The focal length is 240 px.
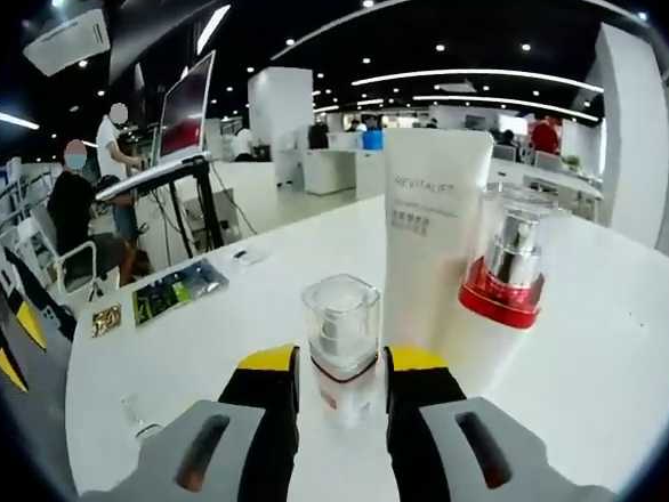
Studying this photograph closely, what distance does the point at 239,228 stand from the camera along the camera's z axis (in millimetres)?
1881

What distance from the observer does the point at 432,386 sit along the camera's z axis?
0.07 m

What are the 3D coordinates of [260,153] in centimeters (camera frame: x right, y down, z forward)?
(-138.7, -181.1, 410.3)

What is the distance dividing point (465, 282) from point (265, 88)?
475.9 cm

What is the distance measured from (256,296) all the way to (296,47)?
15.044 feet

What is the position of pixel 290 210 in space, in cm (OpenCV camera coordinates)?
(-57.6, -52.8, 309.2)

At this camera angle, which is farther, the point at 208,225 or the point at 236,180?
the point at 236,180

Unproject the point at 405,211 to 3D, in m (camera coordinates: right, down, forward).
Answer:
(0.034, -0.019, 0.112)

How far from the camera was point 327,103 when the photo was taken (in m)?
4.86

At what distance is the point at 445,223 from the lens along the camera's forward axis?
9.5 centimetres

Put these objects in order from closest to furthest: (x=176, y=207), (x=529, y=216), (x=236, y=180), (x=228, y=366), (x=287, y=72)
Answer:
(x=529, y=216) < (x=228, y=366) < (x=176, y=207) < (x=236, y=180) < (x=287, y=72)

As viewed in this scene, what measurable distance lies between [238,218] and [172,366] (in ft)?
5.93

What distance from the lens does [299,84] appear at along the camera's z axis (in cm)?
379.3

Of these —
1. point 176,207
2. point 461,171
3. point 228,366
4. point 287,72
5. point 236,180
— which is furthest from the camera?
point 287,72

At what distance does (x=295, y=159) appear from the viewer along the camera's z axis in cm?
413.7

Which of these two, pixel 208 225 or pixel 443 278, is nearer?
pixel 443 278

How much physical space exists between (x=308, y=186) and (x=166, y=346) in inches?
145.95

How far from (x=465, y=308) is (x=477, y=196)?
0.05 m

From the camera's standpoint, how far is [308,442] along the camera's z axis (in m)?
0.13

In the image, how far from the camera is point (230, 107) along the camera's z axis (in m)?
4.28

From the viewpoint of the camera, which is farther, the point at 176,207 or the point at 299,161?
the point at 299,161

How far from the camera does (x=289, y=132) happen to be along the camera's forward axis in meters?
4.00

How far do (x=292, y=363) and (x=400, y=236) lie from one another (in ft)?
0.26
